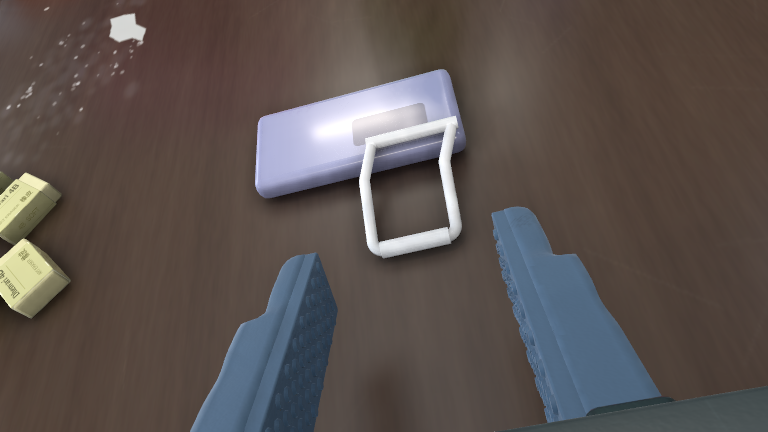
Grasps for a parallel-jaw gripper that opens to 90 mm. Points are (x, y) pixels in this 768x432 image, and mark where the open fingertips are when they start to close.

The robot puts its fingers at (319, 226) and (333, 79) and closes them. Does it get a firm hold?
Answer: Yes

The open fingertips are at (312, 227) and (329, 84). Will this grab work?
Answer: Yes

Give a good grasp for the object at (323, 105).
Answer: [[323, 206], [344, 90]]

